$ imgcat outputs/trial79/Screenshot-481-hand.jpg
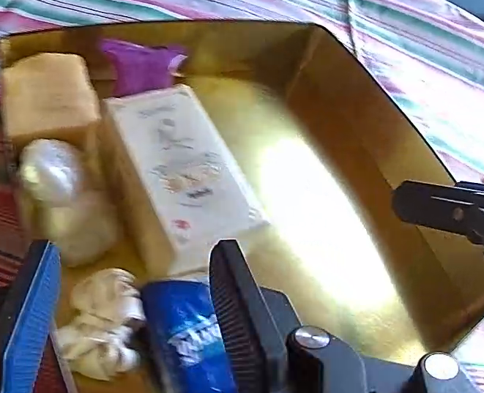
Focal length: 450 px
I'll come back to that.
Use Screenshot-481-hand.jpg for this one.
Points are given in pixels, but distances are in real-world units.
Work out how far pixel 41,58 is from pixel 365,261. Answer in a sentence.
Between pixel 41,58 and pixel 365,261, the distance is 25.8 cm.
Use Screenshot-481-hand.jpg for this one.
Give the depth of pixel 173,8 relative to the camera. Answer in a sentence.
The camera is separated from pixel 173,8 by 41.8 cm.
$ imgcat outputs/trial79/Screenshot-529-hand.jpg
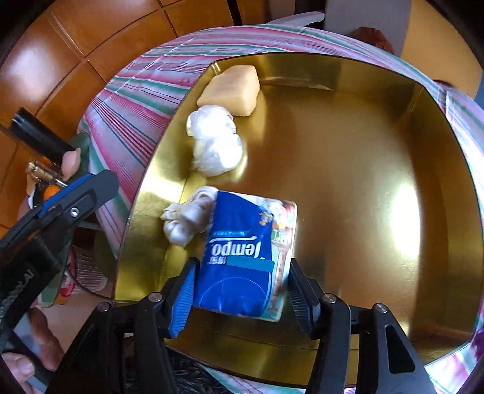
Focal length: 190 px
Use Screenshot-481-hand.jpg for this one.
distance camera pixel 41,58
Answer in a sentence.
The distance between the lens and pixel 41,58 is 25.7 cm.
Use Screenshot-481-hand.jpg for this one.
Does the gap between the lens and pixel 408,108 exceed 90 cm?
no
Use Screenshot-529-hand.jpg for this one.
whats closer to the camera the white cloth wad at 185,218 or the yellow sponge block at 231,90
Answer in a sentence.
The white cloth wad at 185,218 and the yellow sponge block at 231,90 differ in depth, and the closer of them is the white cloth wad.
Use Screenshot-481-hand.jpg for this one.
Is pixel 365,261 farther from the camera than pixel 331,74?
no
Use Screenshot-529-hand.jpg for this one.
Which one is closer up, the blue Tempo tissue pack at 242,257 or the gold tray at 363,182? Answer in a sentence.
For the blue Tempo tissue pack at 242,257 versus the gold tray at 363,182, closer to the camera is the blue Tempo tissue pack.
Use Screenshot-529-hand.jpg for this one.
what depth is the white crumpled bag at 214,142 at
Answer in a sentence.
The camera depth at the white crumpled bag at 214,142 is 14.6 cm.
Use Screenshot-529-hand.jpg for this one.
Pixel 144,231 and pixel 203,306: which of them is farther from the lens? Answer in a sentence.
Between pixel 203,306 and pixel 144,231, the one that lies farther from the camera is pixel 144,231.
